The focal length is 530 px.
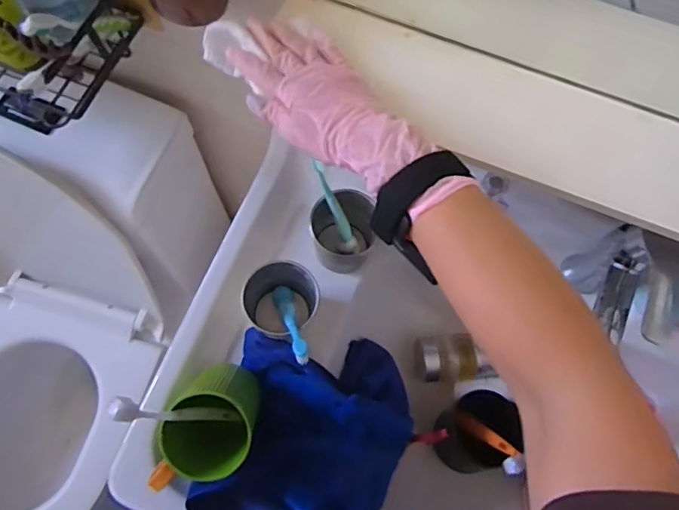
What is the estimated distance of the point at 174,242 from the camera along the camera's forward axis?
0.81 m

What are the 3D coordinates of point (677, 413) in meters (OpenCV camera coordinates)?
(0.439, 0.205, 0.681)

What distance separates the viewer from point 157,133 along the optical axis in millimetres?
667

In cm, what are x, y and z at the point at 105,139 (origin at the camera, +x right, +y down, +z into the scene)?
(-30.3, -14.9, 68.1)

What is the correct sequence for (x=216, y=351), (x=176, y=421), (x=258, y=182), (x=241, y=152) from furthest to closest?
(x=241, y=152) > (x=258, y=182) > (x=216, y=351) > (x=176, y=421)

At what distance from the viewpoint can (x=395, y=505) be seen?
2.082 feet

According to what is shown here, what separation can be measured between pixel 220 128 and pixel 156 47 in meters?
0.15

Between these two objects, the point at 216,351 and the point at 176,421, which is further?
the point at 216,351

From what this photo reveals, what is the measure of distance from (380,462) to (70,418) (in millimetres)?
772

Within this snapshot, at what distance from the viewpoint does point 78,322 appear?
965 mm

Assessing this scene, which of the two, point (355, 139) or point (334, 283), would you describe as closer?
point (355, 139)

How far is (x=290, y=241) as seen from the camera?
24.37 inches

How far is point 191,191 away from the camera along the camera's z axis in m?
0.79

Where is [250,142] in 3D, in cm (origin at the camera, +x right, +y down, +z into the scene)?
(-14.3, -18.1, 84.2)

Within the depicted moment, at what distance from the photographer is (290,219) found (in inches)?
24.45

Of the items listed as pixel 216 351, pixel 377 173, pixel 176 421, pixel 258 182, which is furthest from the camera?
pixel 258 182

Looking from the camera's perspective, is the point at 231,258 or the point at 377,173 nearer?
the point at 377,173

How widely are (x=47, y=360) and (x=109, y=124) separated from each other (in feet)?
1.83

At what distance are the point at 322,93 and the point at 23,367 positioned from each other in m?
0.89

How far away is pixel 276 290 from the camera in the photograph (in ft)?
1.93

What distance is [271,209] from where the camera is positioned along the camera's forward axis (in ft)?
2.02

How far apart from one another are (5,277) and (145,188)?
1.524ft

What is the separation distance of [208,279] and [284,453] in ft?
0.67
